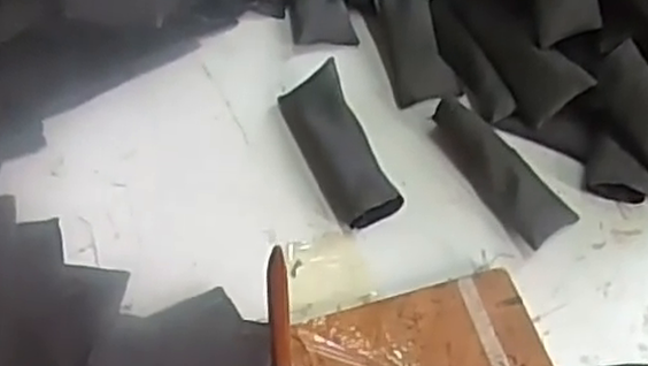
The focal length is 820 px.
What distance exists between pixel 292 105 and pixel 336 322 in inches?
5.78

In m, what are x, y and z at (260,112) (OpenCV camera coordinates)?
(-0.040, -0.044, 0.521)

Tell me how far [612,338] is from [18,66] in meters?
0.370

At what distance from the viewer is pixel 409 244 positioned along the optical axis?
47.3 cm

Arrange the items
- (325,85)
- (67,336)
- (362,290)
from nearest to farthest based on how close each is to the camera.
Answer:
(67,336)
(362,290)
(325,85)

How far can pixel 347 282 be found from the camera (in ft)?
1.497

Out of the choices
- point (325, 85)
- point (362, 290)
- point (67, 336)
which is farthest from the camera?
point (325, 85)

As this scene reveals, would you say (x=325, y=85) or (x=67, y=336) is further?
(x=325, y=85)

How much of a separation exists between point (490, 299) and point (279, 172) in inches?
5.81

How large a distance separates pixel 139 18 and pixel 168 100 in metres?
0.052

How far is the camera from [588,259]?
1.549 ft

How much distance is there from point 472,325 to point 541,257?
0.070 metres

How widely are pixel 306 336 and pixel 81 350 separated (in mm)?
113

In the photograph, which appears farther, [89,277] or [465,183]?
[465,183]

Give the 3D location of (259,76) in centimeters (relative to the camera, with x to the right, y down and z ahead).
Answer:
(-4.2, -6.9, 53.7)

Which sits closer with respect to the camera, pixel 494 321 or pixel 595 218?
pixel 494 321

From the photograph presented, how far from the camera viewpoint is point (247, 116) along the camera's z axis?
52.0cm

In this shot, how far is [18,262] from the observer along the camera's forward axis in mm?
441

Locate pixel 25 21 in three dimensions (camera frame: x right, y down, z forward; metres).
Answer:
(-0.171, -0.092, 0.479)

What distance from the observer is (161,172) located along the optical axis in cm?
49.4

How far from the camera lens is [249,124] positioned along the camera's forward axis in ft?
1.696

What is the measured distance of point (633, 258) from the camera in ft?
1.554

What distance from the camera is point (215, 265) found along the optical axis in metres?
0.453
